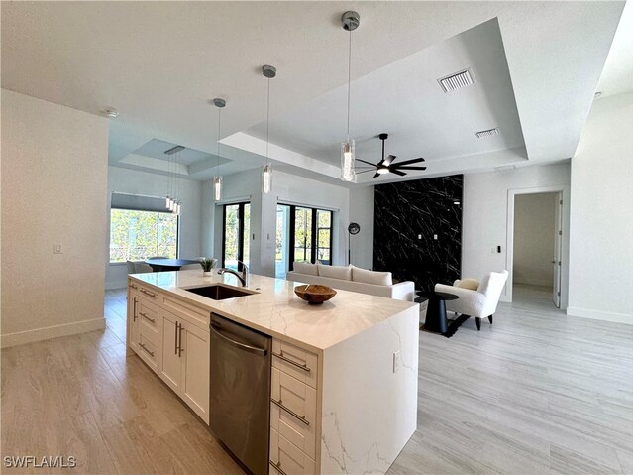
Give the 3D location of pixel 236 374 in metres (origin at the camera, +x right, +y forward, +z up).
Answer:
(-0.44, 1.53, -0.74)

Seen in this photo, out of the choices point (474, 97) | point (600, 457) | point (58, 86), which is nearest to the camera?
point (600, 457)

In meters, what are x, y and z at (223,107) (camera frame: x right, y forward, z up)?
(-1.07, 3.24, 1.49)

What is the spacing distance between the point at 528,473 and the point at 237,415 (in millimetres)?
1664

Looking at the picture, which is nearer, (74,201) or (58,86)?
(58,86)

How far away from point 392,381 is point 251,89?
9.34ft

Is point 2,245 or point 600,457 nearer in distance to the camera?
point 600,457

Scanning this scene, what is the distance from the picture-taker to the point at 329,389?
1.19 meters

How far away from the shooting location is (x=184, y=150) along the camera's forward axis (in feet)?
19.0

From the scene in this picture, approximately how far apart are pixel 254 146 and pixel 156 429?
4.27 meters

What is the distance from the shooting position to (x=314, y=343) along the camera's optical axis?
120cm

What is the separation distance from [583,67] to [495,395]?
285 cm

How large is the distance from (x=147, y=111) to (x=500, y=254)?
668 cm

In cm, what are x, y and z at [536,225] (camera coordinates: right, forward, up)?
(647, 829, 35)

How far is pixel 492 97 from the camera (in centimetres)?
343

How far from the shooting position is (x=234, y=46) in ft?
7.22

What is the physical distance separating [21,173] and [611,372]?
6.50 meters

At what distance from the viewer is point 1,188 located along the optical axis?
9.76 feet

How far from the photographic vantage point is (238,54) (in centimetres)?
230

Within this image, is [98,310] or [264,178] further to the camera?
[98,310]

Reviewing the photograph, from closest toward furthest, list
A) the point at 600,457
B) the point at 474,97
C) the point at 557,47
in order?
the point at 600,457
the point at 557,47
the point at 474,97

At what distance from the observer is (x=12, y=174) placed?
9.98ft

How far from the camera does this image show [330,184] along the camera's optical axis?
7934 mm
